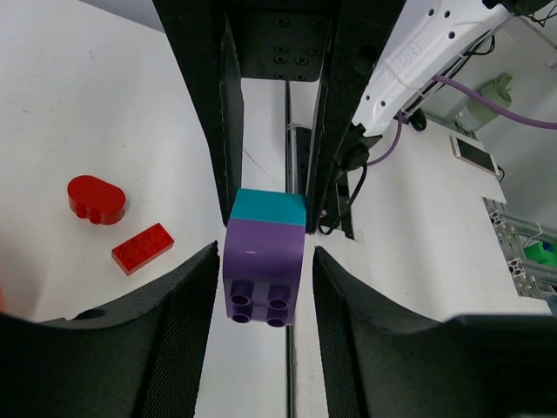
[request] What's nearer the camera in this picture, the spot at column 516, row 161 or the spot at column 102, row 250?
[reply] the spot at column 102, row 250
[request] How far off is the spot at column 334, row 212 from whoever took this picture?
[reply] 56.7 cm
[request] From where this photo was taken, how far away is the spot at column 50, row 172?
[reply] 41.0 cm
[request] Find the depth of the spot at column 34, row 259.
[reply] 35.8 cm
